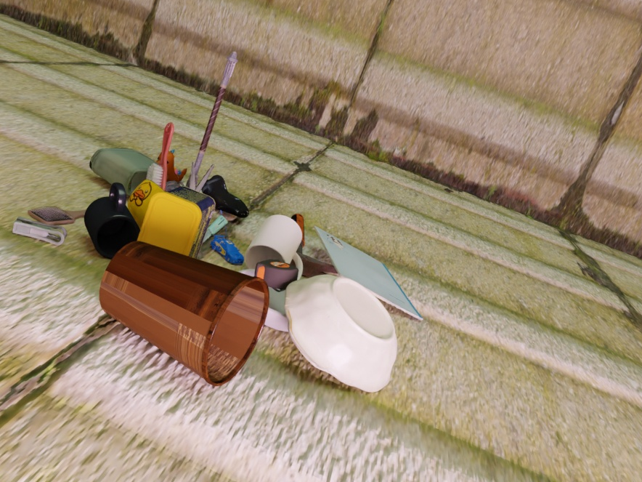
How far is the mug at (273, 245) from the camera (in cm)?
113.5
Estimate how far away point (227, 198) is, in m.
1.372
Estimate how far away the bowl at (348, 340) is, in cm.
91.3
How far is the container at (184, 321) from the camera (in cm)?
79.2
